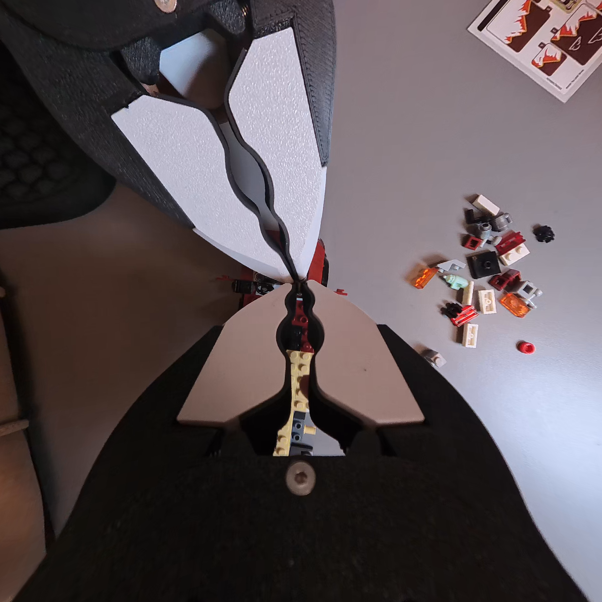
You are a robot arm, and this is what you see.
The estimated depth of point (113, 398) from the camera is 20 cm.
Point (495, 15) sits 17 cm from the camera.
Looking through the camera, point (296, 131) is about 9 cm away.
The camera sees point (571, 222) at a depth of 17 cm.
Point (400, 300) lies at a distance from point (113, 398) of about 23 cm.
